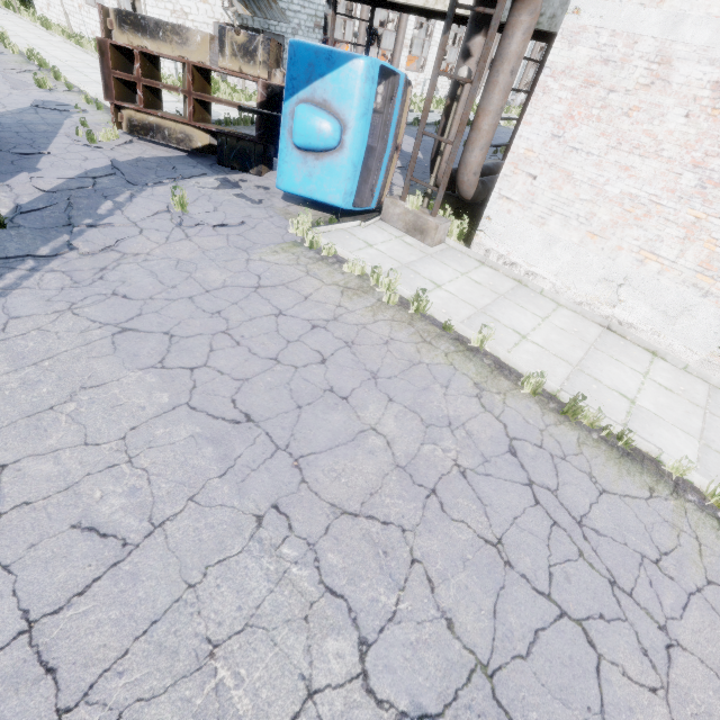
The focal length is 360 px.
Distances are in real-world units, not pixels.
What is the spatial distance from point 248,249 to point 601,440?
7027mm

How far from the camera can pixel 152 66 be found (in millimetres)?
9945

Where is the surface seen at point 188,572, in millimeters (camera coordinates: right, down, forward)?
(-1486, 1837, 3119)

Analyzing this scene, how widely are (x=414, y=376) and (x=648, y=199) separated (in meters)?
5.49

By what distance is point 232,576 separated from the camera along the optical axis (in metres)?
3.15

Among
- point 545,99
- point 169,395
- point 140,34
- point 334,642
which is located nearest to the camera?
point 334,642

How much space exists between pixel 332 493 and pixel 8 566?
2740mm

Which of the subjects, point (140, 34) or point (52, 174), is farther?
point (140, 34)

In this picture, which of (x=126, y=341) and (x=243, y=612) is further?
(x=126, y=341)

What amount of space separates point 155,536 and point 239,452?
106cm

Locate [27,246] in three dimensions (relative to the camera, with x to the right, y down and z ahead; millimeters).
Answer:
(-5523, -1878, 5980)

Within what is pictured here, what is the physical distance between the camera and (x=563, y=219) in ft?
24.7

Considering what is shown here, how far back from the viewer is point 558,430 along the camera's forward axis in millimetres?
5180

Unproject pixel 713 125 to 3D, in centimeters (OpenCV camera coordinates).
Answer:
(554, -367, 563)

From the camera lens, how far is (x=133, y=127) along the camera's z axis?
414 inches

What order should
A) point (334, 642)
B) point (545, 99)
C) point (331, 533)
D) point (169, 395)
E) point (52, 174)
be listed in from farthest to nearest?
point (52, 174) → point (545, 99) → point (169, 395) → point (331, 533) → point (334, 642)

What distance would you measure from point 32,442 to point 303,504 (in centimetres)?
284

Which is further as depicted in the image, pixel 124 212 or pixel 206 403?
pixel 124 212

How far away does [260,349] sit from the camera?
5281 millimetres

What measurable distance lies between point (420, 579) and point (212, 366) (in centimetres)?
357

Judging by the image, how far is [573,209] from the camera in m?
7.34

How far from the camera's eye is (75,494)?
11.2ft

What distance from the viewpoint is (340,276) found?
7215 millimetres
